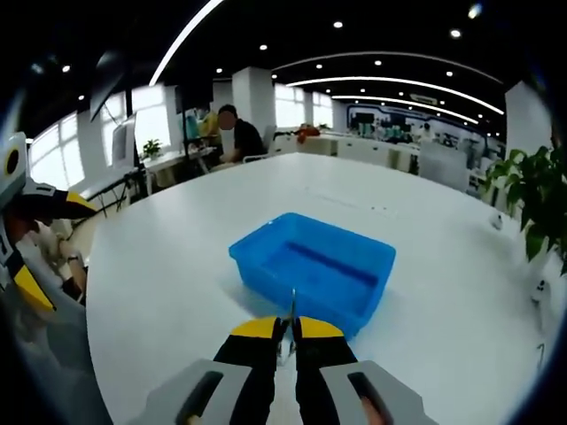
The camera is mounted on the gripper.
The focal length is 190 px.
Roughly how far is the surface at (384, 96) from the surface at (415, 189) in the actual scene? Round it. Tell me briefly.
5.7 meters
Q: distance between the surface at (309, 237) and the surface at (349, 93)? Round it. Tell me briefly.
Around 6.6 meters.
depth from camera for the surface at (384, 96)
Round it. Tell me briefly.
Its depth is about 4.0 meters.
Does the surface at (309, 237) appear deeper in the image than the surface at (349, 93)? (Y/N)
N
Relative to the camera, is the surface at (384, 104) farther off than the surface at (415, 189)? (Y/N)
Y
